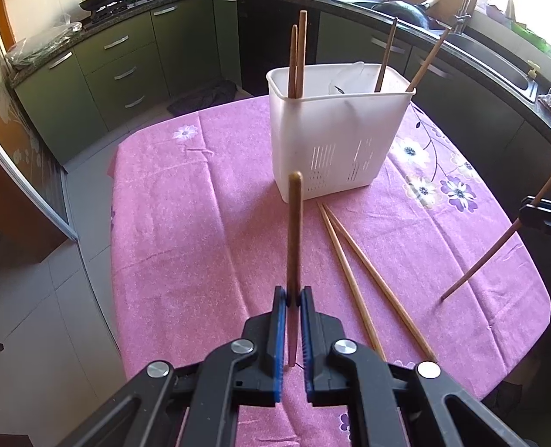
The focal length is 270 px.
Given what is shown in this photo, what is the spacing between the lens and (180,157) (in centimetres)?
39.4

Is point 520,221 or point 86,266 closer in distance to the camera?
point 520,221

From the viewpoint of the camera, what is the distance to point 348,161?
0.296 meters

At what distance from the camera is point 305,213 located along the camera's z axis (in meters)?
0.336

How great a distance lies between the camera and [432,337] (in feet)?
0.810

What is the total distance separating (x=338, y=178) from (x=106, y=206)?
1356 millimetres

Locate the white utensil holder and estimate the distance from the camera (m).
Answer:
[333, 135], 0.252 m

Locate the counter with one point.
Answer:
[140,9]

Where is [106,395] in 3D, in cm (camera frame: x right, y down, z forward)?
(-70.8, 69.1, 76.0)

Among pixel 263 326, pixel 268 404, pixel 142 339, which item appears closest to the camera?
pixel 268 404

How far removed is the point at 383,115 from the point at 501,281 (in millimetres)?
288

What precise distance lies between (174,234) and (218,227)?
0.194 ft

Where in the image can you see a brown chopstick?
(294,240)

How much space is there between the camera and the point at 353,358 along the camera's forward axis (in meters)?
0.070

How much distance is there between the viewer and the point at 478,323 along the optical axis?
24.8 centimetres

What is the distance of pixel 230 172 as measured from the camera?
373 millimetres

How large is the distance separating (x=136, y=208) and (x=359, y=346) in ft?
1.161

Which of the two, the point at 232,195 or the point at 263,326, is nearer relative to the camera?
the point at 263,326

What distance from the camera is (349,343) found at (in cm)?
7.7

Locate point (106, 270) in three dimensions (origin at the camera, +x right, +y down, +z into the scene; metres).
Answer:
(-0.786, 0.210, 1.054)
